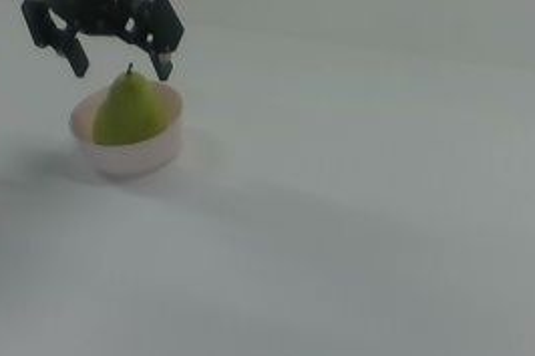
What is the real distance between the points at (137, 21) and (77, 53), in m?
0.087
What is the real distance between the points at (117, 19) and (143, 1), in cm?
3.5
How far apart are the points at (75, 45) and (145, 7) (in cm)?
12.8
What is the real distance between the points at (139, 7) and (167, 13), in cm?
2.8
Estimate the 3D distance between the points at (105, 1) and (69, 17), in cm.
6.2
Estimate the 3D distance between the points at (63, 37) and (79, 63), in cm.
5.3
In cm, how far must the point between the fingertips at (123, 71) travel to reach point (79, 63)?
4.5
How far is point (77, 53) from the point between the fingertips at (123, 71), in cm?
4.9
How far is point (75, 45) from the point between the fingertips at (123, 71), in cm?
5.4
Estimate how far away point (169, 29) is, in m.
1.149
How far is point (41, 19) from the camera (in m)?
1.170
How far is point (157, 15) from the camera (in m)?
1.114
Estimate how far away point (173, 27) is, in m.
1.145
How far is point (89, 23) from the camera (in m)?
1.146
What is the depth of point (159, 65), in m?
1.168
